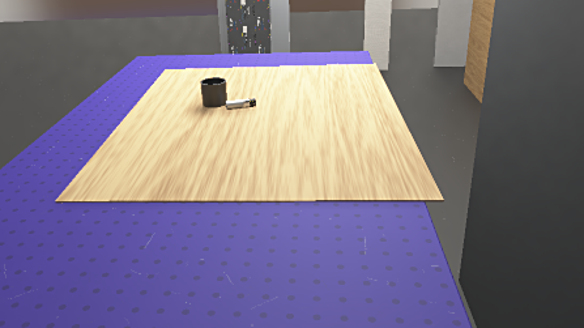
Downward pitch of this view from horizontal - 27°
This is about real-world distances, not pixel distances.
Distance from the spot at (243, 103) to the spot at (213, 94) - 2 inches
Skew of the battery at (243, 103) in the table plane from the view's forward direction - 75°
